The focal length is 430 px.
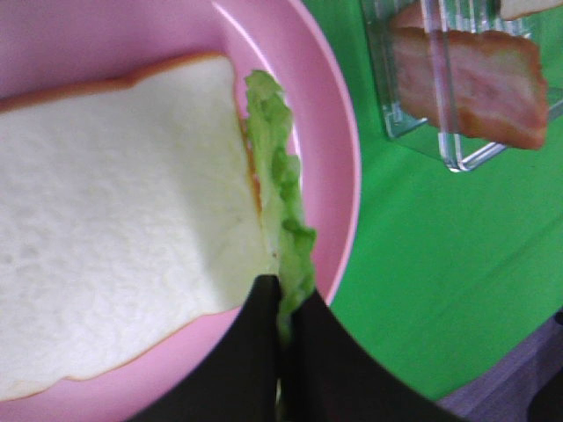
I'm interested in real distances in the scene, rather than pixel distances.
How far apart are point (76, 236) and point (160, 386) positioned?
86 millimetres

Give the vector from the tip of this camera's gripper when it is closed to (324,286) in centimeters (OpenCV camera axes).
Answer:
(2.1, 1.3, 8.4)

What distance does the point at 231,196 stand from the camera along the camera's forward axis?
0.17 m

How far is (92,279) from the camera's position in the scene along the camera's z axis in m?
0.15

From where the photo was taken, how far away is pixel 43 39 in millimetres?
140

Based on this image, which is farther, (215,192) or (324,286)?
(324,286)

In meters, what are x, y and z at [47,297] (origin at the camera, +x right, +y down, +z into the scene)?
(-0.076, 0.035, 0.143)

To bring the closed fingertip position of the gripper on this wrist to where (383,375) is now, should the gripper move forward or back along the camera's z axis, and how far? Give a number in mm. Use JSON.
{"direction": "back", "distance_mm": 49}

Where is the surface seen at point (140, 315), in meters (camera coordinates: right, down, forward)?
(-0.052, 0.046, 0.162)

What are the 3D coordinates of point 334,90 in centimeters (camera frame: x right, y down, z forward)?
(2.2, -4.2, 17.7)

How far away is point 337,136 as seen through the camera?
0.19 meters

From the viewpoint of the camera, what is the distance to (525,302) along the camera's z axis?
1.204 feet

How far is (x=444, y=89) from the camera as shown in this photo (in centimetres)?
18.5

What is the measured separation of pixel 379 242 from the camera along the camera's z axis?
257 mm

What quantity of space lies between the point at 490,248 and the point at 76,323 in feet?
0.92

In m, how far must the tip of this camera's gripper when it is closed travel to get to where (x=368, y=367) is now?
0.05

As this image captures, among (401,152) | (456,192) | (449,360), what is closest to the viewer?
(401,152)

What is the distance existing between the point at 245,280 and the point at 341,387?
0.12 meters

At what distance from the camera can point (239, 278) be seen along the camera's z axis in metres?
0.18

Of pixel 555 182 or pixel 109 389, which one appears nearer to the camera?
pixel 109 389

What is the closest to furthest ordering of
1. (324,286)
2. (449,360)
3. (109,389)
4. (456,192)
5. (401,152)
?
(109,389) → (324,286) → (401,152) → (456,192) → (449,360)

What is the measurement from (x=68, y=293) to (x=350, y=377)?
0.11 meters

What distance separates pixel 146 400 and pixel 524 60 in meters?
0.20

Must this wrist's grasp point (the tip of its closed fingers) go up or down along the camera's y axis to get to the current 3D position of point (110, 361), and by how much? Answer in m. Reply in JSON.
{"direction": "down", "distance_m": 0.031}

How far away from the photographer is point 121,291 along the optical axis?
0.16 metres

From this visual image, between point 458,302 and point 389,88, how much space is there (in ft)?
0.58

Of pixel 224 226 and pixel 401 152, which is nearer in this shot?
pixel 224 226
